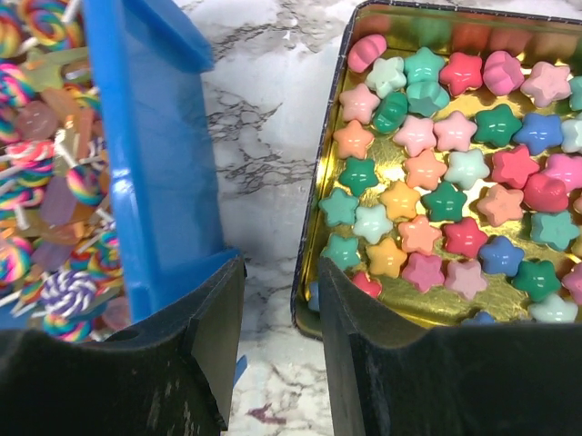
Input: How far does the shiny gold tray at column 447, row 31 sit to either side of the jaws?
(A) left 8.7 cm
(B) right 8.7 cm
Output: (B) right 8.7 cm
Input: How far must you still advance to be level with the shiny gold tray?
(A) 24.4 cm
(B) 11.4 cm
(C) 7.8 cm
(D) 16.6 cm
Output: (B) 11.4 cm
